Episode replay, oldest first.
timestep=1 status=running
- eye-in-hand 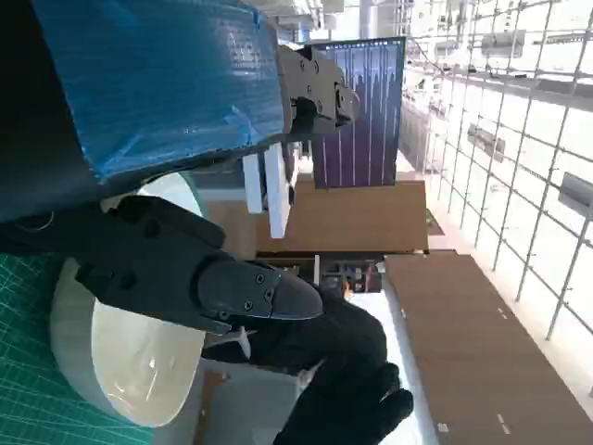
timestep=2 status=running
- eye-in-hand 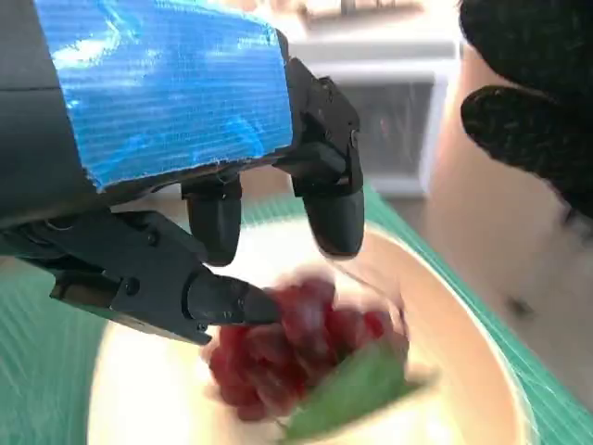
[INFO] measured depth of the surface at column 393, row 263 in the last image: 30 cm
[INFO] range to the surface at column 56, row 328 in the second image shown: 32 cm
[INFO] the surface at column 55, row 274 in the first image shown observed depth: 28 cm
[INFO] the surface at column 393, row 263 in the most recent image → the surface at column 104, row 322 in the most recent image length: 26 cm
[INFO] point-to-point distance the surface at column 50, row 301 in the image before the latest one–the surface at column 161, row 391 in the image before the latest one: 18 cm
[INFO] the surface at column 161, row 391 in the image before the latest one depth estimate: 39 cm
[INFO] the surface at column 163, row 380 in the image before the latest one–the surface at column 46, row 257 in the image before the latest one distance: 21 cm
